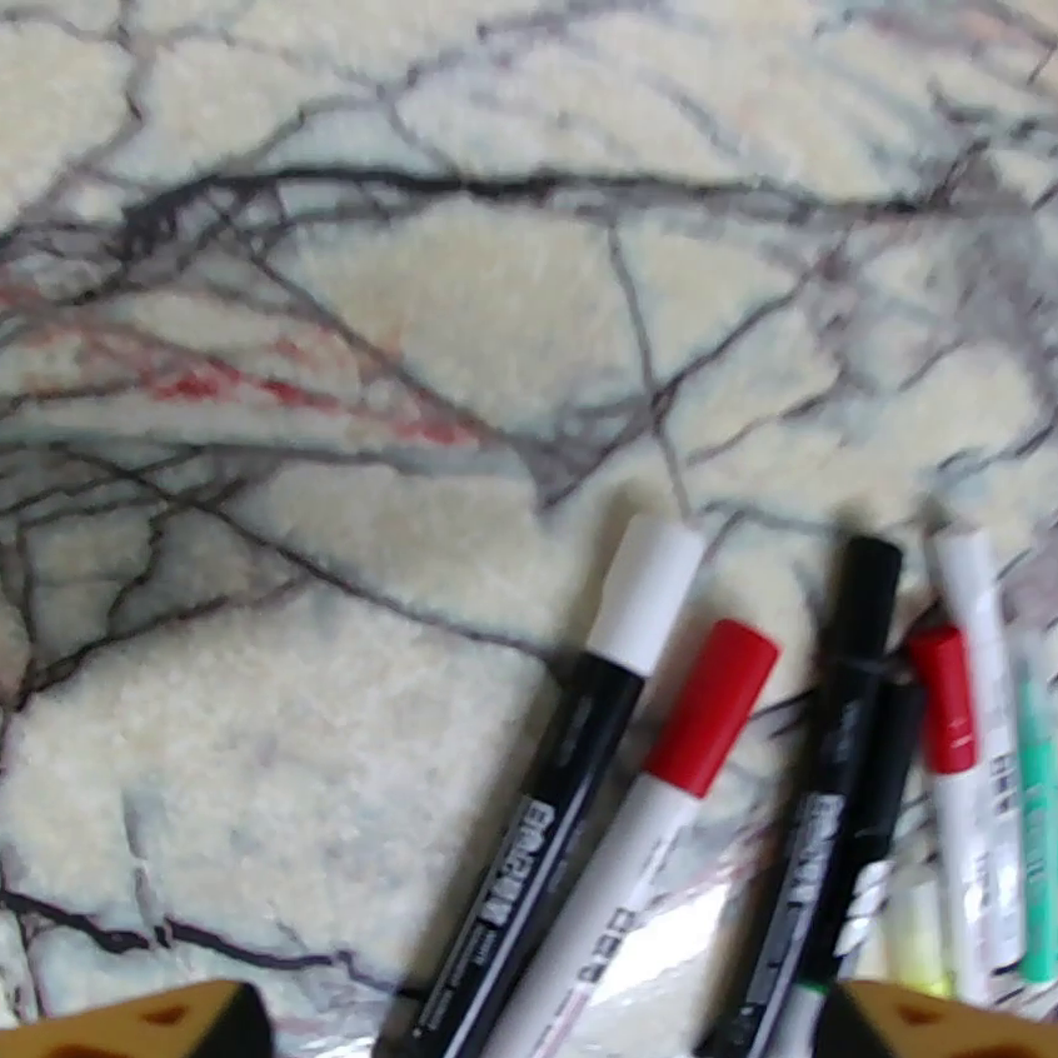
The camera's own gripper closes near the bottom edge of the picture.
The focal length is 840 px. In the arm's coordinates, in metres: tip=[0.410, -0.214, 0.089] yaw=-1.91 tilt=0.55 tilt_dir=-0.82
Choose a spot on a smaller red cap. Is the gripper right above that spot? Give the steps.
Smaller red cap: at (947, 700)
Where the gripper would land: (397, 841)
Offset right in the picture ≈ 0.137 m
Offset up in the picture ≈ 0.025 m
Picture right, in the arm's axes = (cos(yaw), sin(yaw)) = (cos(-1.91), sin(-1.91)) = (-0.333, -0.943)
Picture up, in the arm's axes = (-sin(yaw), cos(yaw)) = (0.943, -0.333)
Move = offset right · picture right + offset up · picture up = 0.137 · (-0.333, -0.943) + 0.025 · (0.943, -0.333) = (-0.022, -0.138) m
New position = tip + move = (0.410, -0.214) + (-0.022, -0.138) = (0.388, -0.352) m
Length of the move = √((-0.022)² + (-0.138)²) = 0.140 m
Lined up (within 0.02 m)? 0.140 ≥ 0.02, so no
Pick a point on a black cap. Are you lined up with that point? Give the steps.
Black cap: at (867, 602)
Where the gripper would land: (397, 841)
Offset right in the picture ≈ 0.108 m
Offset up in the picture ≈ 0.050 m
Picture right, in the arm's axes = (cos(yaw), sin(yaw)) = (cos(-1.91), sin(-1.91)) = (-0.333, -0.943)
Picture up, in the arm's axes = (-sin(yaw), cos(yaw)) = (0.943, -0.333)
Move = offset right · picture right + offset up · picture up = 0.108 · (-0.333, -0.943) + 0.050 · (0.943, -0.333) = (0.011, -0.118) m
New position = tip + move = (0.410, -0.214) + (0.011, -0.118) = (0.421, -0.332) m
Length of the move = √(0.011² + (-0.118)²) = 0.119 m
Lined up (within 0.02 m)? 0.119 ≥ 0.02, so no
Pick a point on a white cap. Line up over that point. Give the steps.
White cap: at (653, 583)
Where the gripper would land: (397, 841)
Offset right in the picture ≈ 0.050 m
Offset up in the picture ≈ 0.053 m
Picture right, in the arm's axes = (cos(yaw), sin(yaw)) = (cos(-1.91), sin(-1.91)) = (-0.333, -0.943)
Picture up, in the arm's axes = (-sin(yaw), cos(yaw)) = (0.943, -0.333)
Move = offset right · picture right + offset up · picture up = 0.050 · (-0.333, -0.943) + 0.053 · (0.943, -0.333) = (0.033, -0.065) m
New position = tip + move = (0.410, -0.214) + (0.033, -0.065) = (0.443, -0.279) m
Length of the move = √(0.033² + (-0.065)²) = 0.073 m
Lined up to begin with (within 0.02 m)? 0.073 ≥ 0.02, so no
